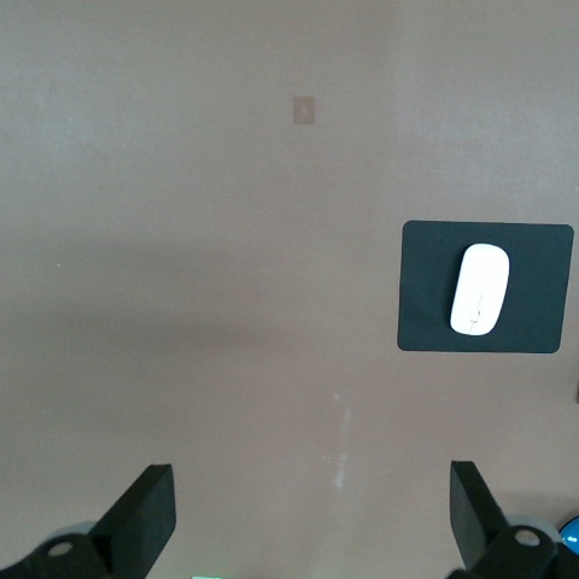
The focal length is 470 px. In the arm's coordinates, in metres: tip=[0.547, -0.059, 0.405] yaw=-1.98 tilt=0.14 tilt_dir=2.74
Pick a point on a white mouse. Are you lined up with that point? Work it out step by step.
White mouse: at (480, 288)
Where the gripper would land: (334, 267)
Error right in the picture: about 0.173 m
Error up in the picture: about -0.026 m
Picture right, in the arm's axes = (cos(yaw), sin(yaw)) = (cos(-1.98), sin(-1.98)) = (-0.398, -0.917)
Picture up, in the arm's axes = (-sin(yaw), cos(yaw)) = (0.917, -0.398)
Move = error right * picture right + error up * picture up = 0.173 * (-0.398, -0.917) + (-0.026) * (0.917, -0.398) = (-0.093, -0.148) m
Goal = tip + move = (0.547, -0.059) + (-0.093, -0.148) = (0.454, -0.207) m
Length of the move = sqrt((-0.093)^2 + (-0.148)^2) = 0.175 m
Lined up (within 0.02 m)? 0.175 >= 0.02, so no
